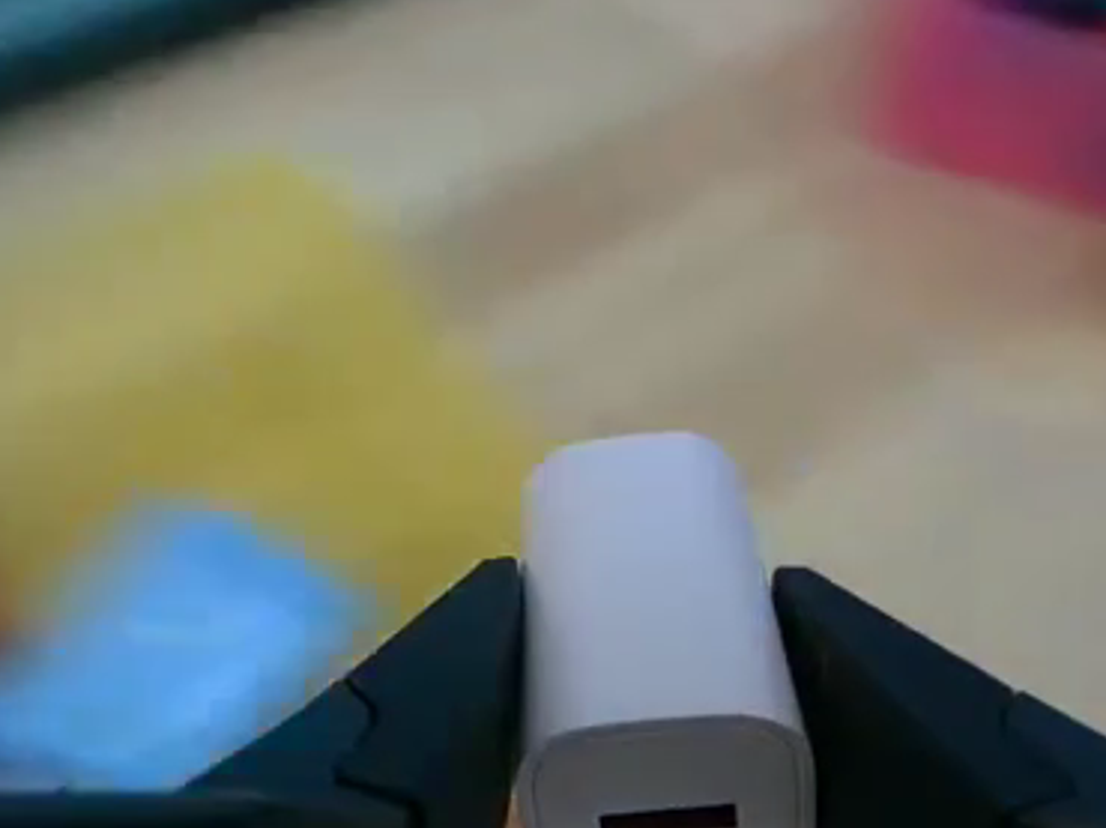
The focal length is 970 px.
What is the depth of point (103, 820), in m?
0.035
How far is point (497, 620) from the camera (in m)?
0.089
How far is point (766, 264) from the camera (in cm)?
32.7
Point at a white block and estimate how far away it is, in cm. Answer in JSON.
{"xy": [632, 563], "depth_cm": 9.4}
